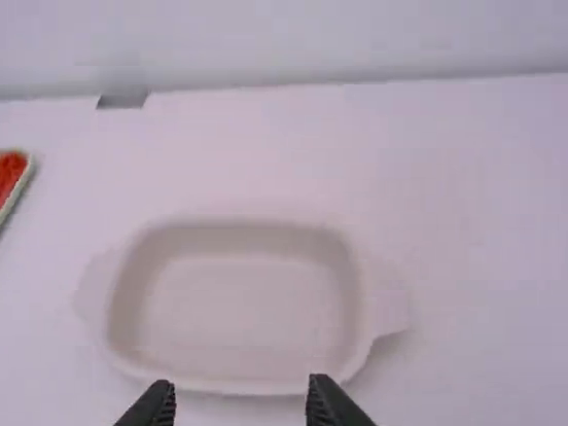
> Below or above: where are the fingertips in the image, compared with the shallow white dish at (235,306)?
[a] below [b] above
[a]
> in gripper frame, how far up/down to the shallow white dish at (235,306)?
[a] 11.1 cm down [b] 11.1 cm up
[a]
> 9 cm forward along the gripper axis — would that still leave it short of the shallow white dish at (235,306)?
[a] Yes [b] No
[a]
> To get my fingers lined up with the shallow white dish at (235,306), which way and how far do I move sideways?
0.6 cm to the left.
